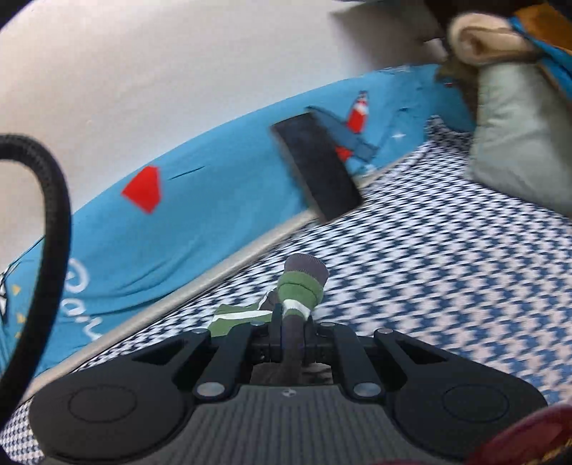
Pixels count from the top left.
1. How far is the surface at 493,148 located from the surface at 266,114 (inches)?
I'd say 13.1 inches.
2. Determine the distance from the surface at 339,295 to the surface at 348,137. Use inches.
They're about 10.8 inches apart.
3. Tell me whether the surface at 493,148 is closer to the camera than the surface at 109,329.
Yes
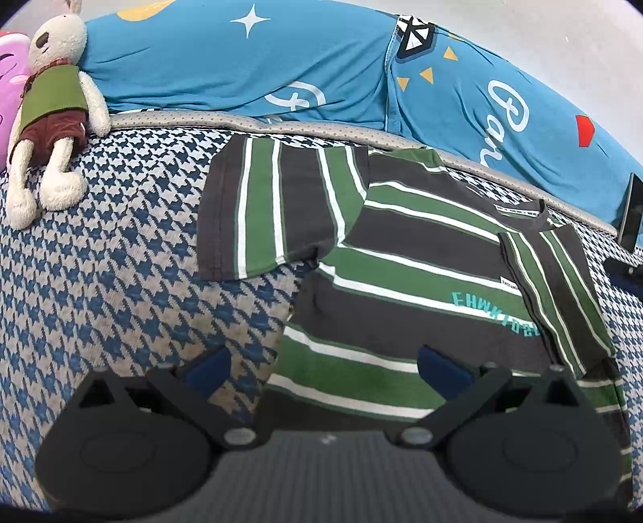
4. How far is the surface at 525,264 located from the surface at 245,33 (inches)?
I'd say 16.6 inches.
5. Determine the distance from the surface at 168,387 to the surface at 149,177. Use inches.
They're about 9.5 inches apart.
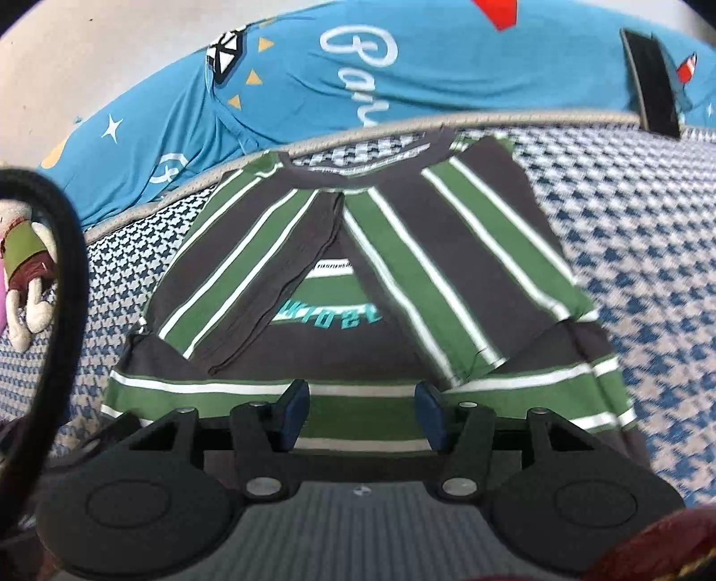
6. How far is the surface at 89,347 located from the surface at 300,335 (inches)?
I'd say 10.1 inches.
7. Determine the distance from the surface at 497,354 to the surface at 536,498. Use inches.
They're about 5.3 inches apart.
